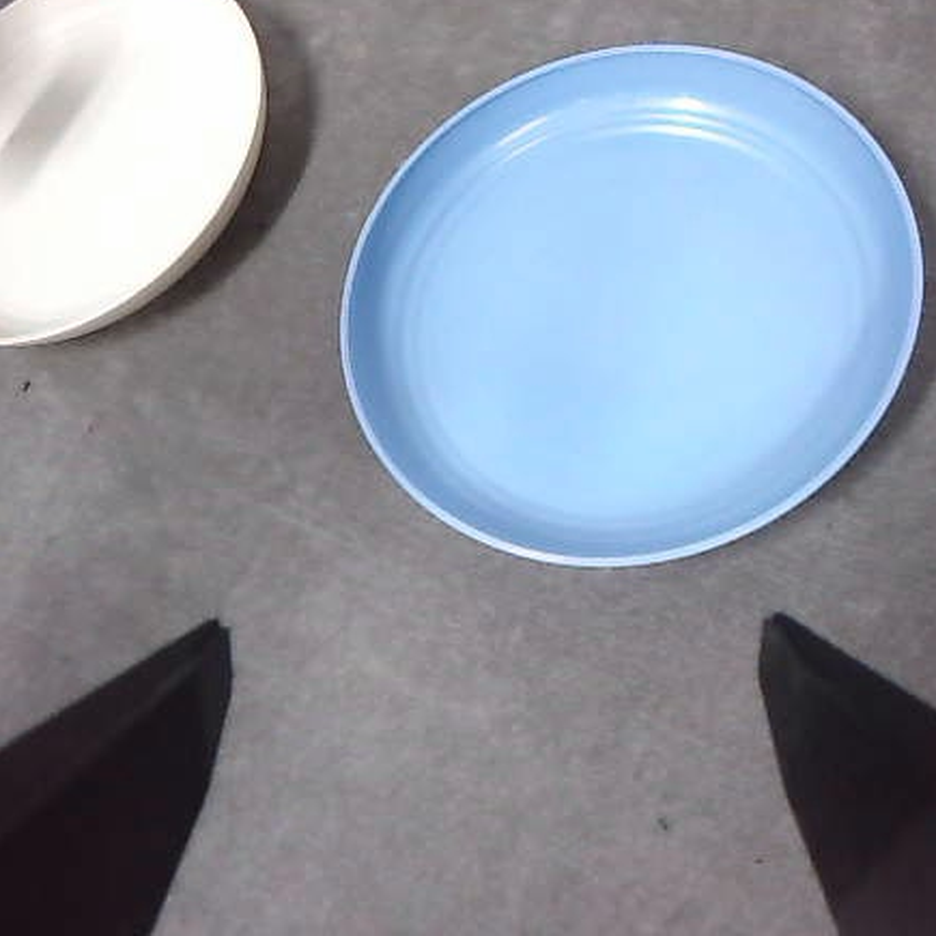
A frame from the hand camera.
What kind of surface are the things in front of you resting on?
A mottled grey surface
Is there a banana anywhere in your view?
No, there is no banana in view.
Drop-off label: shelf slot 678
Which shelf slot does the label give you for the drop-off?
Slot 678
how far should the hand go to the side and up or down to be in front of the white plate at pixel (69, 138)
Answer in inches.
left: 7.9 and up: 1.1
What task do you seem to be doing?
Possibly handling or sorting dishes
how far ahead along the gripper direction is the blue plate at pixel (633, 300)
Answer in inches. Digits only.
9.6
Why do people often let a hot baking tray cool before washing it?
Cooling it first helps avoid burns and keeps the metal from warping.
